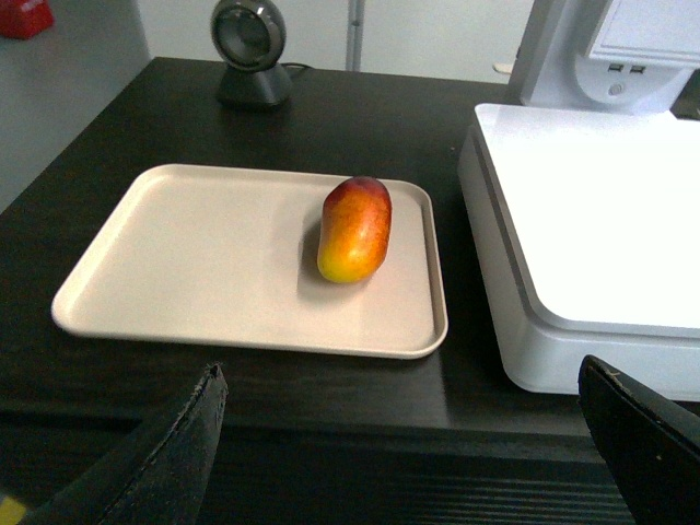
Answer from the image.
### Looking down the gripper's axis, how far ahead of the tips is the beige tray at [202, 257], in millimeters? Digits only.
266

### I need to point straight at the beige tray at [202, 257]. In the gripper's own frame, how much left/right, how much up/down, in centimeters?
14.7 to the left, 11.6 down

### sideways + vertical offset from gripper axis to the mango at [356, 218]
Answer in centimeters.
1.2 to the left, 7.3 down

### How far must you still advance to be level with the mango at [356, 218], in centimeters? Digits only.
25.4

